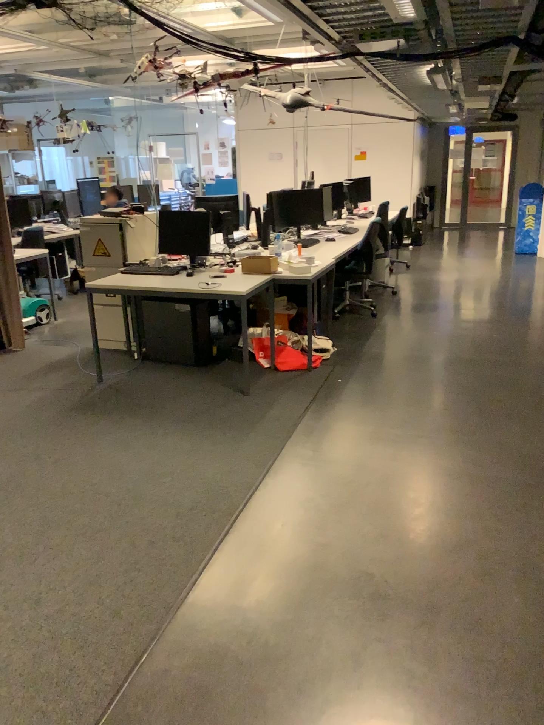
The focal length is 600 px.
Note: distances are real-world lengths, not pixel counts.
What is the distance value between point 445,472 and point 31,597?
76.0 inches

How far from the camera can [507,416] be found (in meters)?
3.57

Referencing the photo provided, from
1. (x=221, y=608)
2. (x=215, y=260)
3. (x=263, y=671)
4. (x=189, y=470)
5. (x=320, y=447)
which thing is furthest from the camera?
(x=215, y=260)

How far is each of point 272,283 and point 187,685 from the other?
3073 mm

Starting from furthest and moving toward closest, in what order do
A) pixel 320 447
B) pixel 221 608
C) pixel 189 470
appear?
pixel 320 447 → pixel 189 470 → pixel 221 608

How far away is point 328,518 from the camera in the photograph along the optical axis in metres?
2.66

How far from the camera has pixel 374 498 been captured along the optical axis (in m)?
2.80

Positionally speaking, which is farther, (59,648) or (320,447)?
(320,447)

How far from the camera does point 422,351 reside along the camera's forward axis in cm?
484

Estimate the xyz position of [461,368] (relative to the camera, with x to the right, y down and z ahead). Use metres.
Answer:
(1.39, 0.10, 4.40)

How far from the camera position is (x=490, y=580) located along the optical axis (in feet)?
7.29

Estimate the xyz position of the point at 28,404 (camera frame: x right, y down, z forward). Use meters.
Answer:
(-1.61, 0.33, 3.99)

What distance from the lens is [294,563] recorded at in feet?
7.73

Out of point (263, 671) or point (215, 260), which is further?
point (215, 260)

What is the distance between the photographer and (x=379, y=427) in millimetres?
3533

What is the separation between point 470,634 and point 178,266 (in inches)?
138

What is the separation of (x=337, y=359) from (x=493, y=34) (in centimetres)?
243

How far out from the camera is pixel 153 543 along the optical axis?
250 centimetres

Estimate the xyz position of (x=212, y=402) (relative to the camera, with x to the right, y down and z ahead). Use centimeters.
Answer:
(-38, 31, 398)

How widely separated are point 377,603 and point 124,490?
1.36 metres

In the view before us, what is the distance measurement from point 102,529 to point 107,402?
1.51 m

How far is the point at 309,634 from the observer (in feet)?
6.57

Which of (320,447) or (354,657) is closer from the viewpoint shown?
(354,657)
